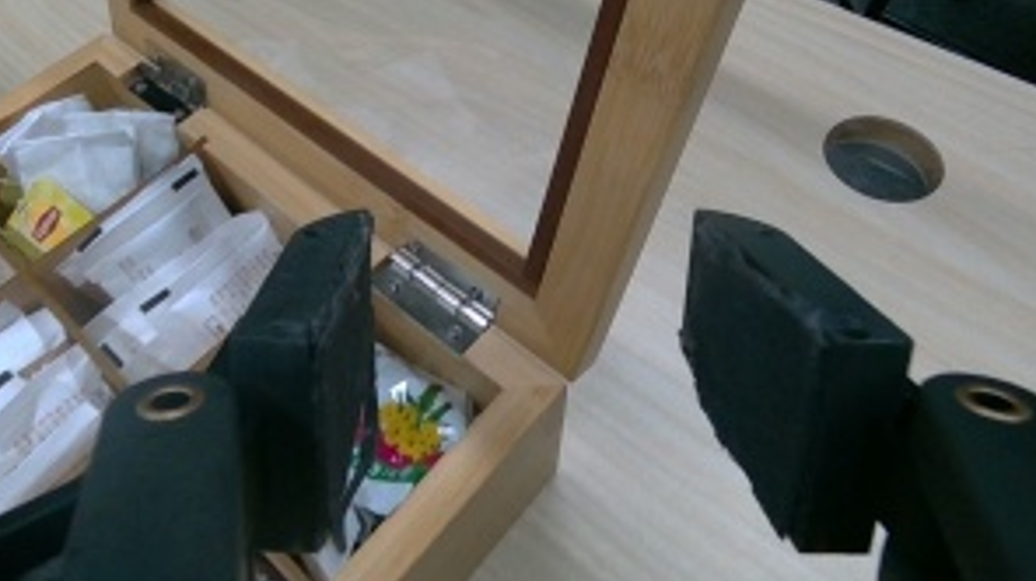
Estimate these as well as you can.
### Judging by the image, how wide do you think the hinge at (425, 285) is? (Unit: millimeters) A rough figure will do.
~18 mm.

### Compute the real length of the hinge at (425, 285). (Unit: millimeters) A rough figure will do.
~38 mm.

